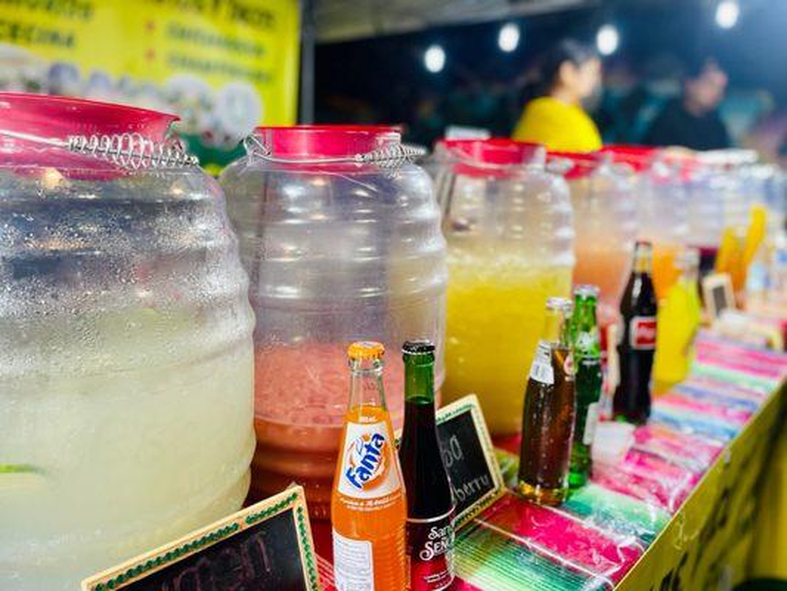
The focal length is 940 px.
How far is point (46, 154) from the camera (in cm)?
85.8
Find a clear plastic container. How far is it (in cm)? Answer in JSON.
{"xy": [331, 282], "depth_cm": 106.1}
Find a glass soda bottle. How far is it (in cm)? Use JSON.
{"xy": [548, 411], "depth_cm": 112.3}
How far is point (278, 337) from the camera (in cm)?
107.1
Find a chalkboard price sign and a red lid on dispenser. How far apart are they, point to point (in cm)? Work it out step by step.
Chalkboard price sign: pixel (468, 458), depth ≈ 113.2 cm
Red lid on dispenser: pixel (325, 139), depth ≈ 105.2 cm
Difference across the image ≈ 40.5 cm
Depth difference = 113.2 - 105.2 = 8.0 cm
Straight-line distance = √(difference across the image² + depth difference²) = √(40.5² + 8.0²) = 41.3 cm
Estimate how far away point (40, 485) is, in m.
0.851
